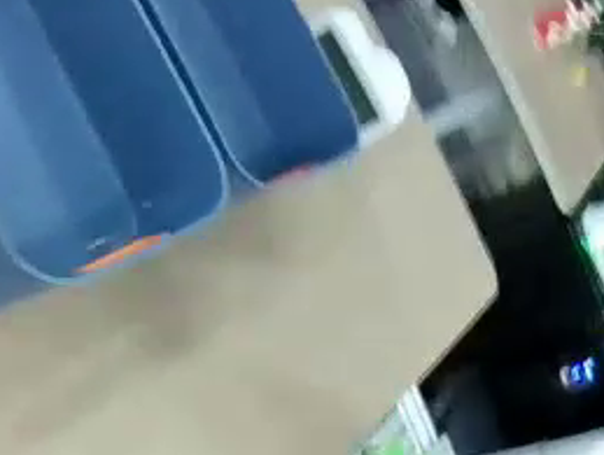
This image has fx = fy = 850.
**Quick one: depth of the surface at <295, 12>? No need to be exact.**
~735 mm

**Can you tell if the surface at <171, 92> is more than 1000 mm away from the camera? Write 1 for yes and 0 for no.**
0

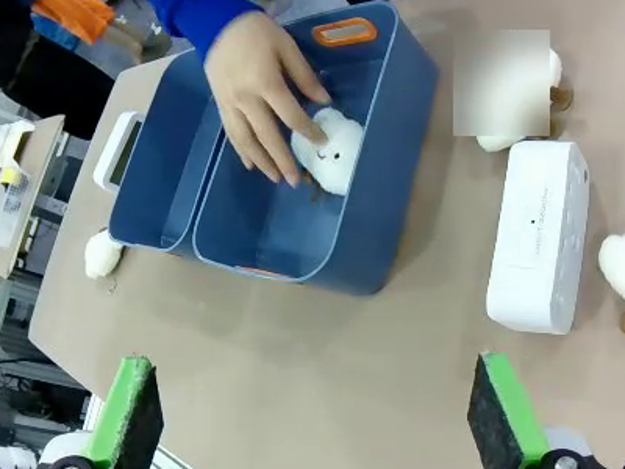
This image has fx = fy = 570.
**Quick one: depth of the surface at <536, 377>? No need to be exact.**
~406 mm

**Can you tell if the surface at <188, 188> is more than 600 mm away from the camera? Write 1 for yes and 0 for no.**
1

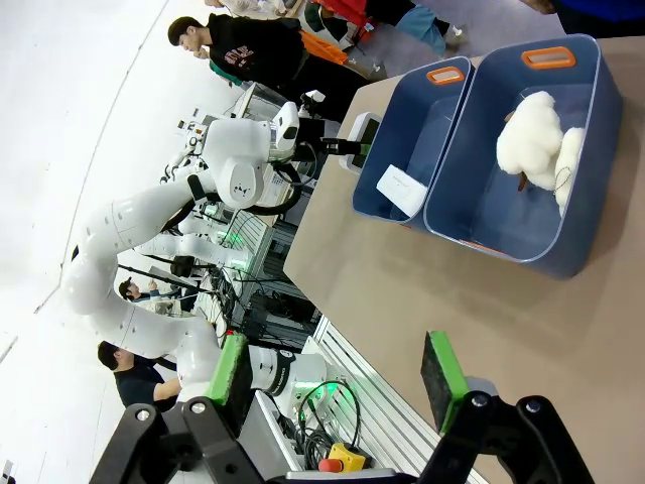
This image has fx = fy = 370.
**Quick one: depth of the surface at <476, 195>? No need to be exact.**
~480 mm

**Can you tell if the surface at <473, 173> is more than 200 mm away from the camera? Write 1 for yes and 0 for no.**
1

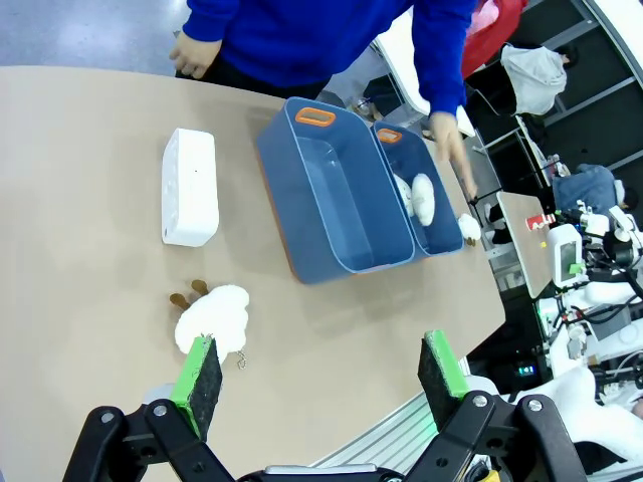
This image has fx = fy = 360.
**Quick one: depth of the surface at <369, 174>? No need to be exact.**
~641 mm

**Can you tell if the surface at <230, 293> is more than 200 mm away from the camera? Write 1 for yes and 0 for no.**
1

